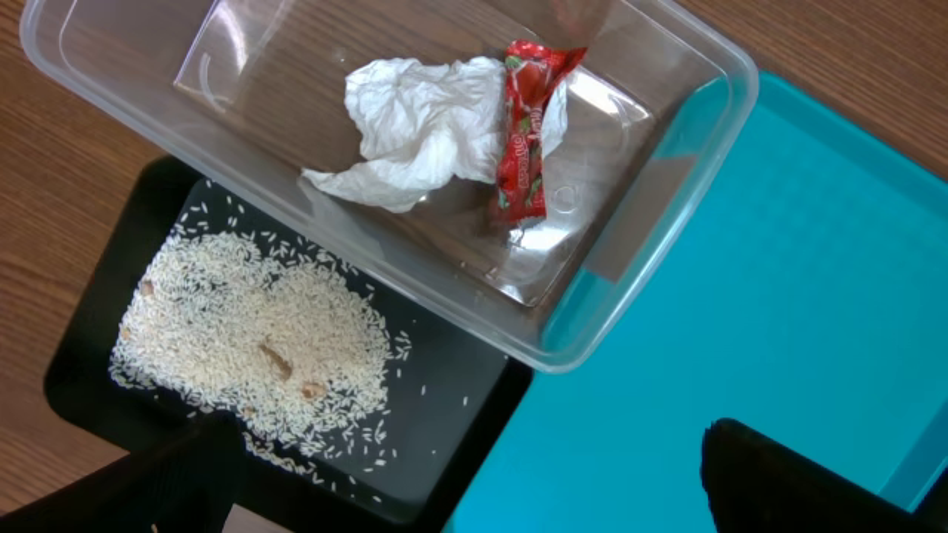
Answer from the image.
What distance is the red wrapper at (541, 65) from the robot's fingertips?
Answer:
Roughly 26.2 centimeters.
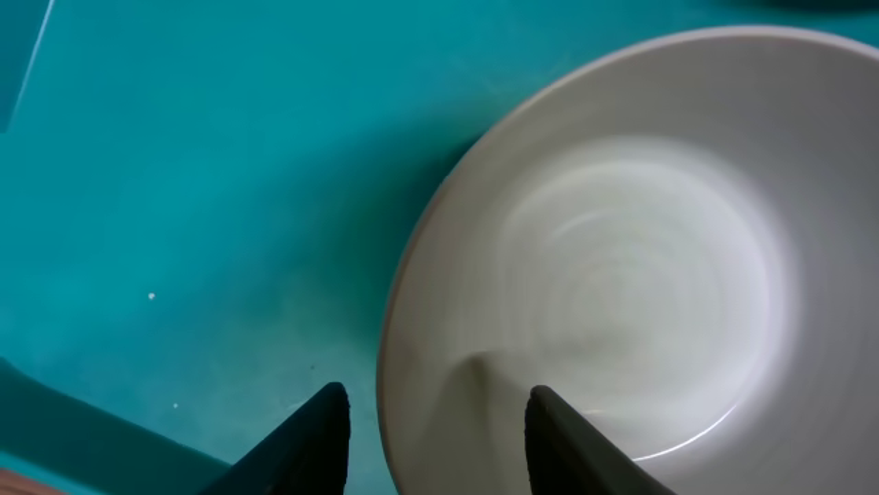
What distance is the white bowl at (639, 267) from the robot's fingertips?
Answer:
Roughly 6.6 centimeters.
